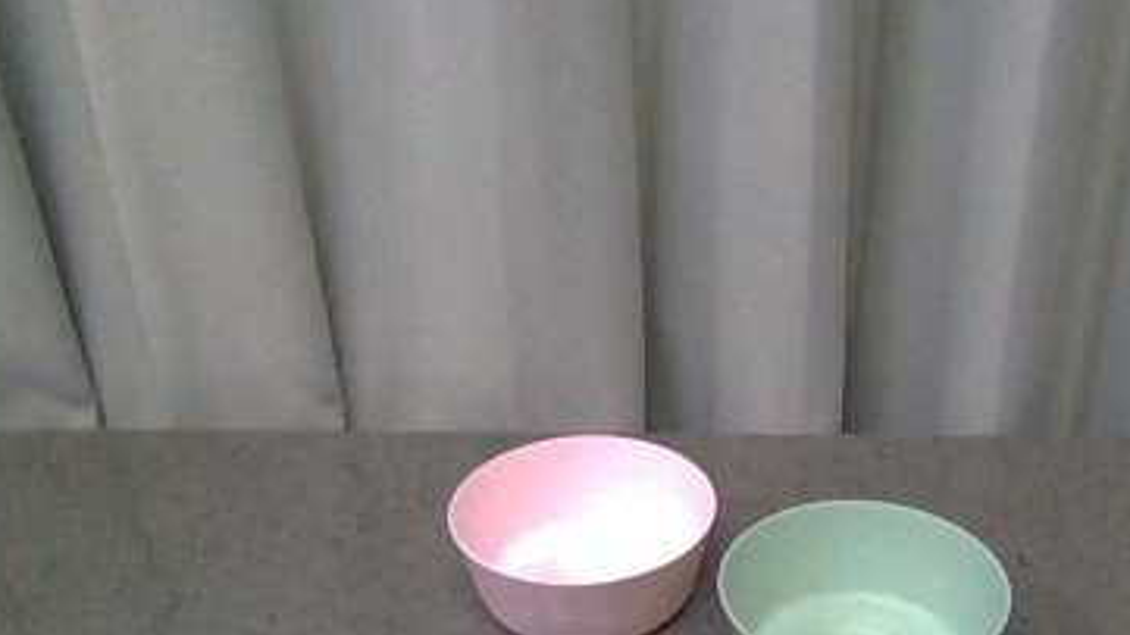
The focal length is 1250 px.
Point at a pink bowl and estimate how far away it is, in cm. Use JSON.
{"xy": [577, 533], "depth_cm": 61.6}
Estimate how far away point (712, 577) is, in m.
0.593
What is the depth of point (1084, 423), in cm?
77.1
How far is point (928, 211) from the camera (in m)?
0.685
